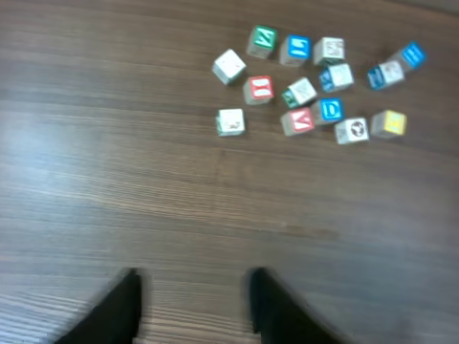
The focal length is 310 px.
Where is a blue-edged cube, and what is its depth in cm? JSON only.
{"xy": [294, 53], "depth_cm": 43.2}
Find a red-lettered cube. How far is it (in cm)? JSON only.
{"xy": [258, 91], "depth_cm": 42.0}
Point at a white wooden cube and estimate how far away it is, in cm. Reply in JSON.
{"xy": [229, 66], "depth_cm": 42.0}
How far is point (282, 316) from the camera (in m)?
0.063
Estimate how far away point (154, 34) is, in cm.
44.5
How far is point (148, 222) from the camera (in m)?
0.416
